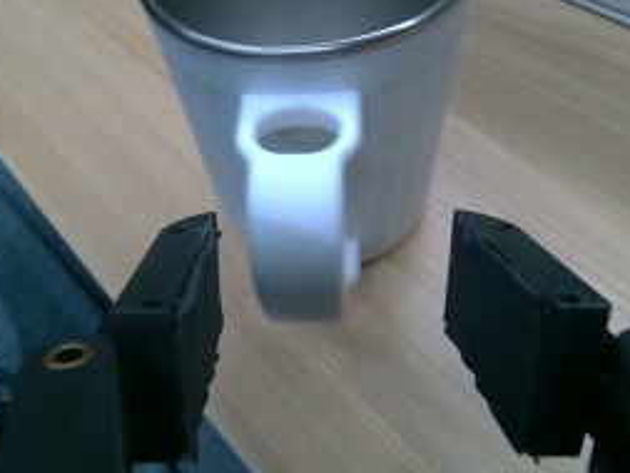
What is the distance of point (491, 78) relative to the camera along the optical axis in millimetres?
251

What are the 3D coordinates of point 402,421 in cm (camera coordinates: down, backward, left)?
(5.8, -17.3, -2.7)

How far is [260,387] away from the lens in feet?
0.594

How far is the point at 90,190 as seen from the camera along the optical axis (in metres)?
0.231

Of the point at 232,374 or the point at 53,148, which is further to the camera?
the point at 53,148

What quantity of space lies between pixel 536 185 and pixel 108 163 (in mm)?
182

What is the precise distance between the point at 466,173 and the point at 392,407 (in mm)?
100

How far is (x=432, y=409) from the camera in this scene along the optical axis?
17.4cm

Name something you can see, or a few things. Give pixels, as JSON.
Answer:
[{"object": "mug", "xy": [312, 65]}]

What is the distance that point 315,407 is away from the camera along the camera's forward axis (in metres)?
0.177

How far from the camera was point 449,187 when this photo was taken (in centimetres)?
22.0

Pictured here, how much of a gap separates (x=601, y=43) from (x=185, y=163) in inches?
8.02

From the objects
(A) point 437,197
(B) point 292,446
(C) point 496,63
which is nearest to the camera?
(B) point 292,446

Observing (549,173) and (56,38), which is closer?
(549,173)

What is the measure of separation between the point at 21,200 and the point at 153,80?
4.80 inches

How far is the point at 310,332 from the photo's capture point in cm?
19.0

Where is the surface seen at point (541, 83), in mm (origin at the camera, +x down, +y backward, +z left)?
(-70, -247, -102)

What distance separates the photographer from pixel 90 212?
224 mm
